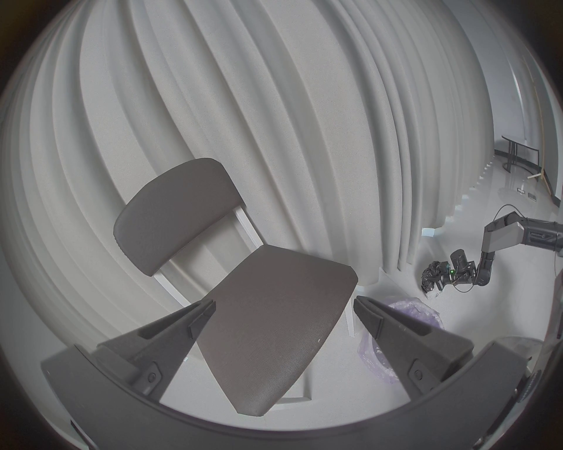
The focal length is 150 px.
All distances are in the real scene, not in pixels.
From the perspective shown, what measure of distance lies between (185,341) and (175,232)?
1.327ft

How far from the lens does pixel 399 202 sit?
0.460 meters

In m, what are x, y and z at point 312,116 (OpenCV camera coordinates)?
(0.089, -0.302, 0.358)

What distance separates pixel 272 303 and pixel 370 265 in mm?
500

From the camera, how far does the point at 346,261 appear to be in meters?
0.611

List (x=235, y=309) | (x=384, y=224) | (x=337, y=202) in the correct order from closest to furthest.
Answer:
(x=235, y=309), (x=337, y=202), (x=384, y=224)

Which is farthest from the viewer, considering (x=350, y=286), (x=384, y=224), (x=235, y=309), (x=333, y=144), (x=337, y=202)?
(x=384, y=224)

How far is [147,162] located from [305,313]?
1.864ft

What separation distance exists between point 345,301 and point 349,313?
0.713ft

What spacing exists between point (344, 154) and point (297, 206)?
213 mm

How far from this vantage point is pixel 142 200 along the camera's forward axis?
12.25 inches

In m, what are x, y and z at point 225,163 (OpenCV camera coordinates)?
(-0.161, -0.180, 0.408)

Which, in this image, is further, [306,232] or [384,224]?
[384,224]

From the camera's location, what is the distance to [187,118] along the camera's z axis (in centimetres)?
34.9

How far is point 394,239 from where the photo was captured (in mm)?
548

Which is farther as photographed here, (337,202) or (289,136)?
(337,202)

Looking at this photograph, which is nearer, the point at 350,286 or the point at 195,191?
the point at 350,286

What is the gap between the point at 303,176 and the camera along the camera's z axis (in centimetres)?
34.8

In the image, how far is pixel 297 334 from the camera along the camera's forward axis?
0.246m

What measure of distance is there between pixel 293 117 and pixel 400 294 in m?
0.840

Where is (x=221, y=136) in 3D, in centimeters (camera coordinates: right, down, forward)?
(-15.5, -23.4, 34.5)

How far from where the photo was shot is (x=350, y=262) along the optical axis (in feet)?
2.092

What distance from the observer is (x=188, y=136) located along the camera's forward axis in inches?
15.19
